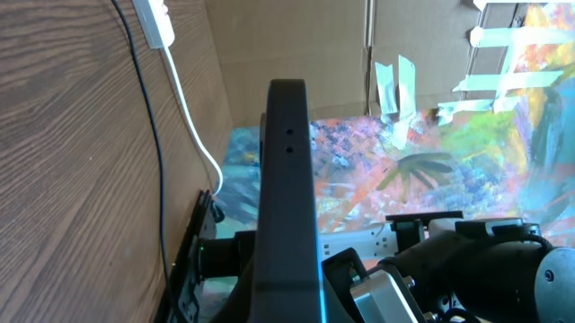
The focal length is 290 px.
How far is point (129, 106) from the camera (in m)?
0.37
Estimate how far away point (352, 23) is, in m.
0.81
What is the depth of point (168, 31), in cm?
45.7
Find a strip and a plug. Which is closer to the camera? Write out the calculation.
Strip: at (478, 82), depth ≈ 92.0 cm
Plug: at (148, 18), depth ≈ 41.5 cm
Depths: 41.5 < 92.0
Closer: plug
